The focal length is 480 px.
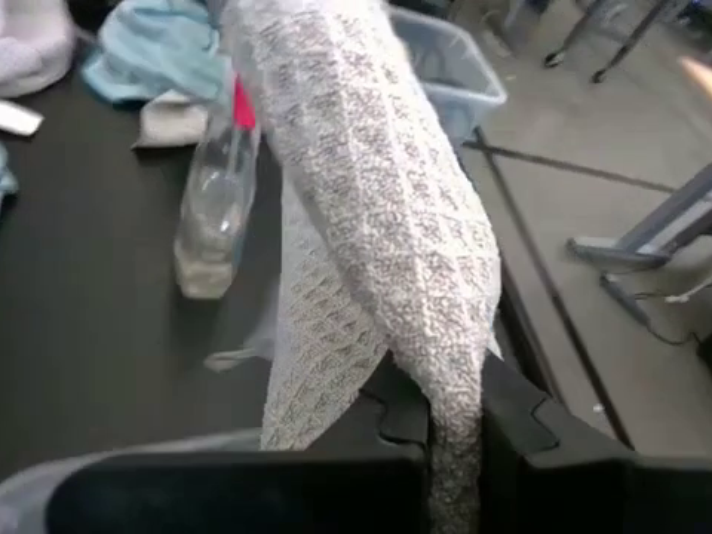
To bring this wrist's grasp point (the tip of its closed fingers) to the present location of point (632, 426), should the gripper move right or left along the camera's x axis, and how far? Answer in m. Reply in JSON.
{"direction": "right", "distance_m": 1.032}

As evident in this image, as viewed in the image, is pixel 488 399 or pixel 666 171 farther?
pixel 666 171

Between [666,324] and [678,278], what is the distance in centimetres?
44.2

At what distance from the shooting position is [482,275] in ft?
0.280

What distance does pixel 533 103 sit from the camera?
3.071m

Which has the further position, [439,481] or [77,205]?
[77,205]

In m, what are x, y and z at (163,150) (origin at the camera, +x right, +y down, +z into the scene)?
(-0.220, -0.135, 0.577)

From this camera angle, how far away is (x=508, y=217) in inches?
87.60

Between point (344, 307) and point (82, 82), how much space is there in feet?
2.024

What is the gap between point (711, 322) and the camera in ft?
7.523

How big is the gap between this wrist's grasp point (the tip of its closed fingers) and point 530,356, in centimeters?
51.6

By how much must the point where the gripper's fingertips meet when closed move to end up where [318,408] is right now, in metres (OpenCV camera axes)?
(-0.030, 0.015, 0.008)

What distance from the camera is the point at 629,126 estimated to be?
3.462m

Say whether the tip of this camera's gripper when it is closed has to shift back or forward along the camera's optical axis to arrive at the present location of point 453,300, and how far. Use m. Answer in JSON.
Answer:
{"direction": "back", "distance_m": 0.025}

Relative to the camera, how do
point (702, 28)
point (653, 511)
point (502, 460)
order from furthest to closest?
point (702, 28) > point (502, 460) > point (653, 511)

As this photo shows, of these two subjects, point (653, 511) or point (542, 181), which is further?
point (542, 181)

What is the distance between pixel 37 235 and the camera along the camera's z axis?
46.1 centimetres

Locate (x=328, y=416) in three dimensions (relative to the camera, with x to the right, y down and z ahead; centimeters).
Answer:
(-0.6, 3.5, 11.4)

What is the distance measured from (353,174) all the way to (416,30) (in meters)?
0.724

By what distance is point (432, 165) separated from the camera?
8.8 cm

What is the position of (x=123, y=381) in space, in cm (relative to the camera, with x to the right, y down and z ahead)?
(-18.9, 9.4, 41.0)

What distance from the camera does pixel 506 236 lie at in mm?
2135

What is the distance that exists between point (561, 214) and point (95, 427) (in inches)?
95.16

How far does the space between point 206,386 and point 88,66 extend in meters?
0.425

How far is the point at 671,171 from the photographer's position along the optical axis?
3.238 metres

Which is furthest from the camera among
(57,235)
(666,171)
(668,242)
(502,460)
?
(666,171)

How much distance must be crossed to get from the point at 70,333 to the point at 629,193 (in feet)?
10.236
